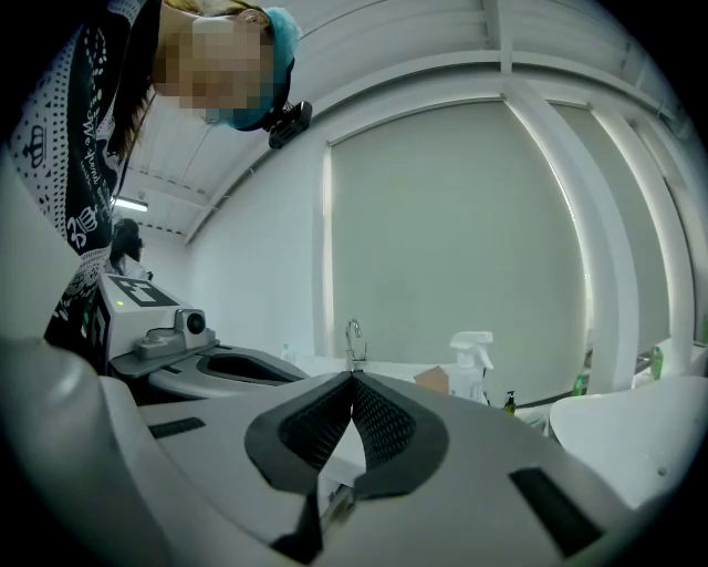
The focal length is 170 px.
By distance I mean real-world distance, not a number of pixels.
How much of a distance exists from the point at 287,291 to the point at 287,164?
3.931ft

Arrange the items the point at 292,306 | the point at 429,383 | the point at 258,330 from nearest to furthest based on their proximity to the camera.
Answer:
the point at 429,383
the point at 292,306
the point at 258,330

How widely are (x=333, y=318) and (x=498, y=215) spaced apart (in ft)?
3.73

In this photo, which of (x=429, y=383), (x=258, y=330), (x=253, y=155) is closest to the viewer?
(x=429, y=383)

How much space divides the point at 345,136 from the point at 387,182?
2.416ft

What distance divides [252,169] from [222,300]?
1.57 m

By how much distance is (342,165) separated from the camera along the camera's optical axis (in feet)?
3.79

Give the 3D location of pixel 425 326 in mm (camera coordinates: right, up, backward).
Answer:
(367, -195, -805)

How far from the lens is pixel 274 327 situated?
42.05 inches

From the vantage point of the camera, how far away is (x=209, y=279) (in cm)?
180.2

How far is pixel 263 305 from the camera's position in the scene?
1149 millimetres

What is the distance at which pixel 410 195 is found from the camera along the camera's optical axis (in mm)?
894

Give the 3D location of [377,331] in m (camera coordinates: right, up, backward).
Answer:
(0.133, -0.246, -0.917)

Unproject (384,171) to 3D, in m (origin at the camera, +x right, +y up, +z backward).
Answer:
(0.206, 0.808, -0.987)

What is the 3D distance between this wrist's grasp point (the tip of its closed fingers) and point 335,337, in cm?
97.1

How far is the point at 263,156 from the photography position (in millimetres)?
1425

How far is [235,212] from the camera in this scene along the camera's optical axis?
1623 mm

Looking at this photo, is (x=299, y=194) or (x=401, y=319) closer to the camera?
(x=401, y=319)

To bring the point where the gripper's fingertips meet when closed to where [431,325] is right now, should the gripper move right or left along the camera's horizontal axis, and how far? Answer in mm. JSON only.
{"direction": "right", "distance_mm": 405}

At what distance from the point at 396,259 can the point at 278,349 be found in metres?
0.96

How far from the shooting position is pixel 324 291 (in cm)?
103.3

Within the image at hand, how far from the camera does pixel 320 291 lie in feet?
3.28

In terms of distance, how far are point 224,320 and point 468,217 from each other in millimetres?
2249

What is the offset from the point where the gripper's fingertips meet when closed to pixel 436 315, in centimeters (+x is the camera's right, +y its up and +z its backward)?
(42.5, -8.3, -68.0)

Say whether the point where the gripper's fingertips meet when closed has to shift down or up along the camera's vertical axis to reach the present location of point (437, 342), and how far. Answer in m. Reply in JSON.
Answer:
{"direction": "down", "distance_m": 0.224}

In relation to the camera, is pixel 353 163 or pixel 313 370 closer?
pixel 313 370

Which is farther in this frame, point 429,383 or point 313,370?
point 313,370
